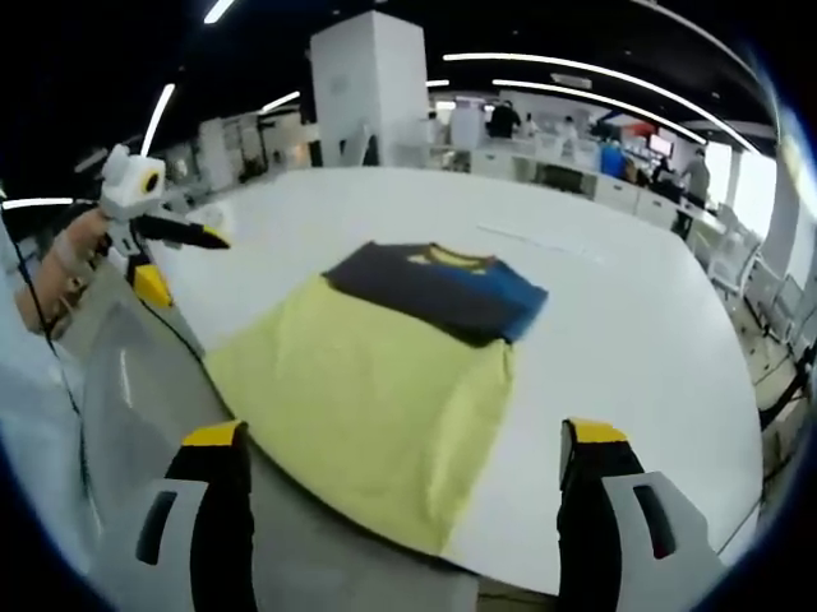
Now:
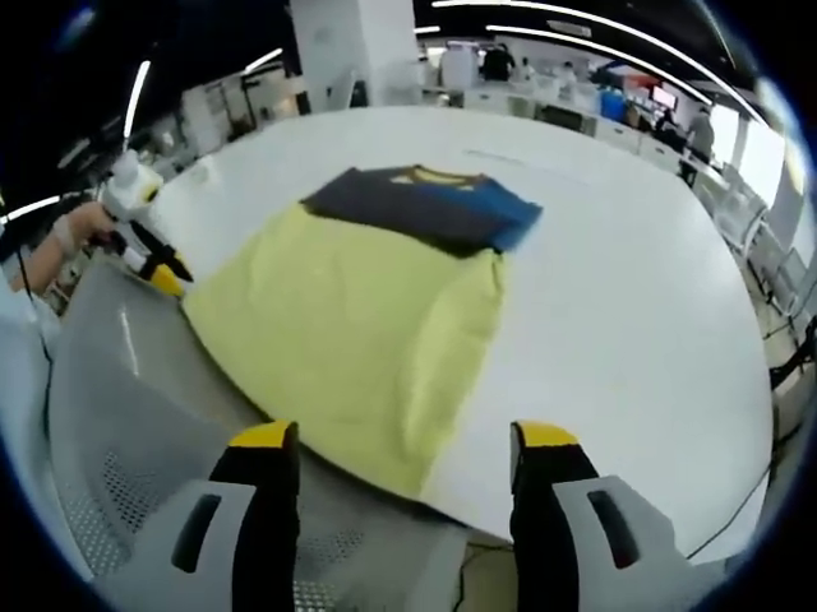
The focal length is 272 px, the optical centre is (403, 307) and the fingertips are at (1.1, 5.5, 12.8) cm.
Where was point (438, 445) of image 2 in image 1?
[457, 513]
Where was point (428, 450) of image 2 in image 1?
[448, 516]
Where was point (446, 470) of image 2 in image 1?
[463, 533]
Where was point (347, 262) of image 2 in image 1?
[369, 342]
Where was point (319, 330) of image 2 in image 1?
[346, 409]
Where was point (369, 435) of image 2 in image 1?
[395, 501]
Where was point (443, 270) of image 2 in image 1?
[459, 359]
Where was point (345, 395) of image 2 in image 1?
[372, 468]
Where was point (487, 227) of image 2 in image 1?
[498, 317]
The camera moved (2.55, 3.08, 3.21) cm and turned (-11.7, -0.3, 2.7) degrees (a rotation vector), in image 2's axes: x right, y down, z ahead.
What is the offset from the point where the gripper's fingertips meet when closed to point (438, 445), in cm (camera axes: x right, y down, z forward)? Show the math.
Match in image 1: (457, 513)
Lens distortion: too large to triangulate
Depth ~ 16.0 cm
Right of the camera ~ 2.3 cm
Down from the camera ~ 9.1 cm
Offset = (right, down, depth) - fingertips = (2.3, 9.1, 16.0) - (1.1, 5.5, 12.8) = (1.2, 3.6, 3.2) cm
Between the fingers? no
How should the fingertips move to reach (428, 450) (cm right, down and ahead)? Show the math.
Match in image 1: (448, 516)
Lens distortion: too large to triangulate
Depth ~ 15.8 cm
Right of the camera ~ 1.6 cm
Down from the camera ~ 9.3 cm
Offset = (right, down, depth) - fingertips = (1.6, 9.3, 15.8) - (1.1, 5.5, 12.8) = (0.5, 3.8, 3.0) cm
Between the fingers? no
